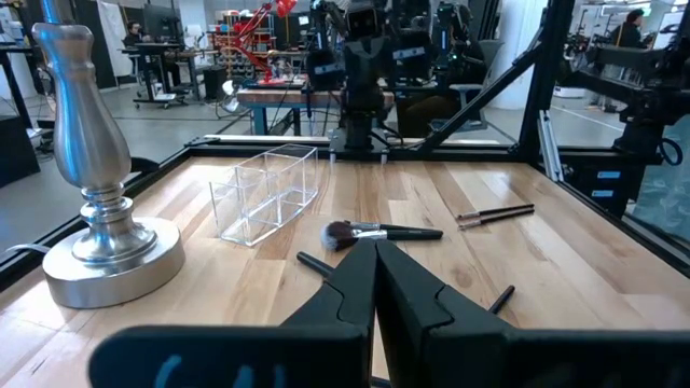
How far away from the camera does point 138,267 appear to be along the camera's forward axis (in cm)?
33.1

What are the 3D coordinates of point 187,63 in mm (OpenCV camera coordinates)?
(-2074, -1732, 4480)

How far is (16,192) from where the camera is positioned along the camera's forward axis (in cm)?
225.3

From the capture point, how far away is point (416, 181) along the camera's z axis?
2.041 feet

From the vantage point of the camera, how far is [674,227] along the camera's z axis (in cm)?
82.7

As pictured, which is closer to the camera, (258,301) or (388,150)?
(258,301)

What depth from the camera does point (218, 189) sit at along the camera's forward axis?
0.574 m

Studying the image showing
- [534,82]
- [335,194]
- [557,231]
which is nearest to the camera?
[557,231]

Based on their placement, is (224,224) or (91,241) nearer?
(91,241)

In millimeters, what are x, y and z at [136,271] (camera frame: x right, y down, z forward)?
(-201, 70, 329)

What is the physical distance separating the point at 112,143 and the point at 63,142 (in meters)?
0.037

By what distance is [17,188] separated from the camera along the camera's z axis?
7.646 ft

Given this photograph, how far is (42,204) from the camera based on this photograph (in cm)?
210.0

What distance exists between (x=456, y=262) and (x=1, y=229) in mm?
2434

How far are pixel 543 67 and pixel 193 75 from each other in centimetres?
441.7

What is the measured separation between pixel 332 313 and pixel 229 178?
0.603m

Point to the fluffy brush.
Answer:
[376,233]

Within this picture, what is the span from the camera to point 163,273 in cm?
35.6
